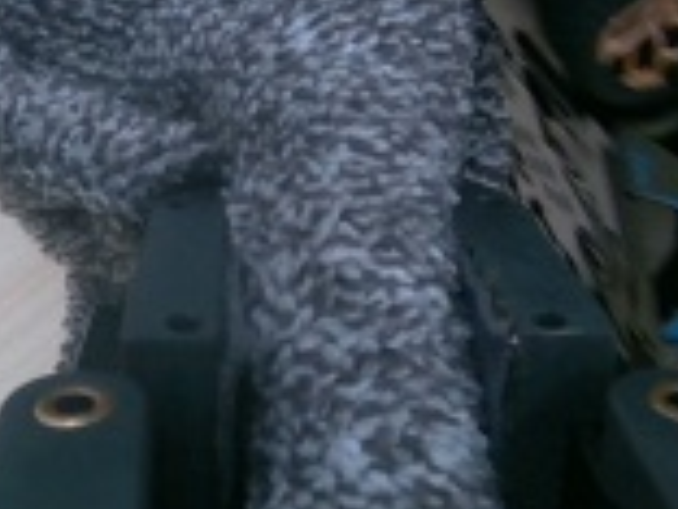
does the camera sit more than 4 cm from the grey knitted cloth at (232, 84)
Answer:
Yes.
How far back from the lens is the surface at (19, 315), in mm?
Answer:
About 228 mm.
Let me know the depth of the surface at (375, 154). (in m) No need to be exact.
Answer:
About 0.09 m.
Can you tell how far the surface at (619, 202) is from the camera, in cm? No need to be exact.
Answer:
About 13 cm.
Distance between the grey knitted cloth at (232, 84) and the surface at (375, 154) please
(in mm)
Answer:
About 16 mm.
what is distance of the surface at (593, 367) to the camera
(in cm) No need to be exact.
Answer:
About 7 cm.
